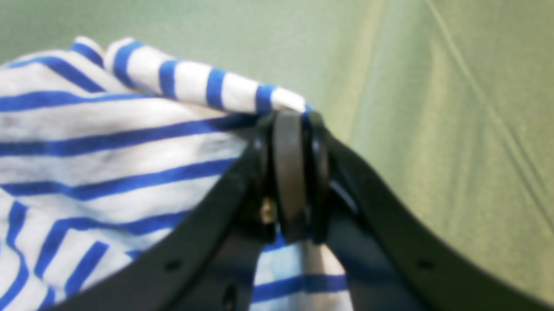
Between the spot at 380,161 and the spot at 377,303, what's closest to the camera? spot at 377,303
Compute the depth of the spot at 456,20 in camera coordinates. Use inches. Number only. 5.8
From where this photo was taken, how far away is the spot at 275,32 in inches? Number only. 6.2
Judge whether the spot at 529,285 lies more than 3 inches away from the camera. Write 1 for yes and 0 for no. 1
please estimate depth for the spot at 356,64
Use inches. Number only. 5.8
